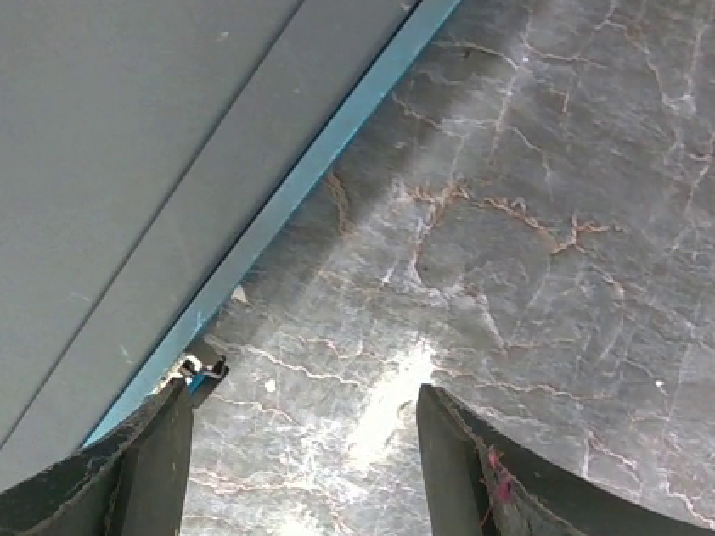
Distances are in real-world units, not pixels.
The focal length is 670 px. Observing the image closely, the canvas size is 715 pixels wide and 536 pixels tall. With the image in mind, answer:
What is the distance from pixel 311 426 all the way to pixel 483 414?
0.050m

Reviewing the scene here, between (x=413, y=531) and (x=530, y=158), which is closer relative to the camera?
(x=530, y=158)

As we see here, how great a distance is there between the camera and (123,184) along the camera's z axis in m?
0.131

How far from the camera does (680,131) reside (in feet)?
0.501

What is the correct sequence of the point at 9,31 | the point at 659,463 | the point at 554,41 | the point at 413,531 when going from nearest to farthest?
the point at 9,31
the point at 554,41
the point at 659,463
the point at 413,531

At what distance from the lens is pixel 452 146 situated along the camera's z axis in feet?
0.533

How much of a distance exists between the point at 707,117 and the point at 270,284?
11.1 centimetres

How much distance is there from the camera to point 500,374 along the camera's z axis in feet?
0.584

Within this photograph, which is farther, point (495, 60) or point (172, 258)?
point (495, 60)

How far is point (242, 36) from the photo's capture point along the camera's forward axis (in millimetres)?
119

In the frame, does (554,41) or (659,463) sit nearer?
(554,41)

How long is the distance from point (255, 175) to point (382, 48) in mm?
32

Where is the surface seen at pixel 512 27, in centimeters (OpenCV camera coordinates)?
(3.4, -5.3, 15.2)

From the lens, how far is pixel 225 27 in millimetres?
119

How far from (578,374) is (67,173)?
0.432ft

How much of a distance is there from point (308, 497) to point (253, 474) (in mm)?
18

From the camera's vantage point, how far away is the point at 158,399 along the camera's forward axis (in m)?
0.129

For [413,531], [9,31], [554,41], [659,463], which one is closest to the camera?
[9,31]

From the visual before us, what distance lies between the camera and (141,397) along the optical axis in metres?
0.146

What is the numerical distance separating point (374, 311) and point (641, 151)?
7.4 centimetres

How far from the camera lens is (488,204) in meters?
0.165

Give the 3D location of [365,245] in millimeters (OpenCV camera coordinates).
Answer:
(2, -6, 174)

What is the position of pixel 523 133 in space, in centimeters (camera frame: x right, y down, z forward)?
(3.8, -3.1, 15.9)
